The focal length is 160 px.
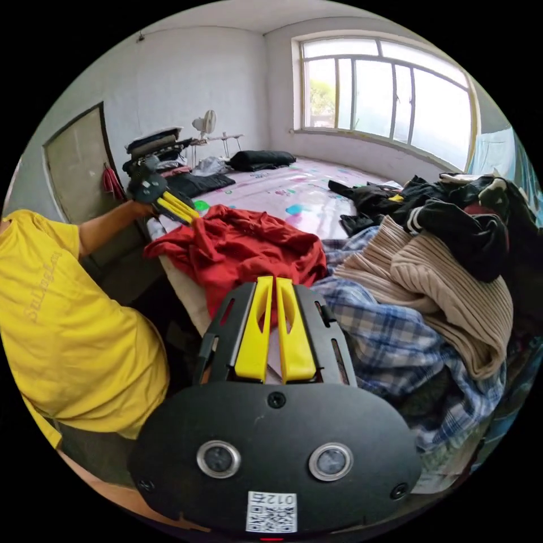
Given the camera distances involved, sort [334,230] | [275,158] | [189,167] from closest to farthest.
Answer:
1. [334,230]
2. [189,167]
3. [275,158]

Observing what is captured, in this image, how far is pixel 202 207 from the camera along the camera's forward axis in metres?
0.753

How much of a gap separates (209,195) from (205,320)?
0.856 metres

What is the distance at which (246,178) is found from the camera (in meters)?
1.171

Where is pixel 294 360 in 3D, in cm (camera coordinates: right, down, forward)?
(1.0, 3.7, 6.3)

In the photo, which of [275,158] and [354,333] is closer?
[354,333]

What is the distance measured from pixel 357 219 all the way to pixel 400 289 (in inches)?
19.72

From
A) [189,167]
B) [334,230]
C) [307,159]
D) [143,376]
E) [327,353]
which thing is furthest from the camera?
[307,159]

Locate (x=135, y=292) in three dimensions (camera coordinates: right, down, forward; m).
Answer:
(-1.524, 0.179, 1.379)

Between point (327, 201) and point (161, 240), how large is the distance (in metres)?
0.842

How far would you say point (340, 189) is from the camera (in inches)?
35.60

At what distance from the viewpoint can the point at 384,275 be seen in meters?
0.259

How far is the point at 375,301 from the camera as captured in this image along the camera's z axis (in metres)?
0.236

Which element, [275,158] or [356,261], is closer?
[356,261]

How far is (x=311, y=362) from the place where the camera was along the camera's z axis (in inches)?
2.44

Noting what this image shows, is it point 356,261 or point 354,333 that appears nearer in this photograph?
point 354,333

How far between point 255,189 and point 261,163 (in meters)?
0.739

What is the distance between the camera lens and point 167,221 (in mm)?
661

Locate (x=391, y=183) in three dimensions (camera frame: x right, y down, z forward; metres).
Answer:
(1.231, -0.957, 1.187)

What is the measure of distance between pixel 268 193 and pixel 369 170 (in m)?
1.916

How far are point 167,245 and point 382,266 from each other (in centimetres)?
61.1

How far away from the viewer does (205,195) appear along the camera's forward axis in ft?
2.949

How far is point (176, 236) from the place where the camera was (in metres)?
0.503
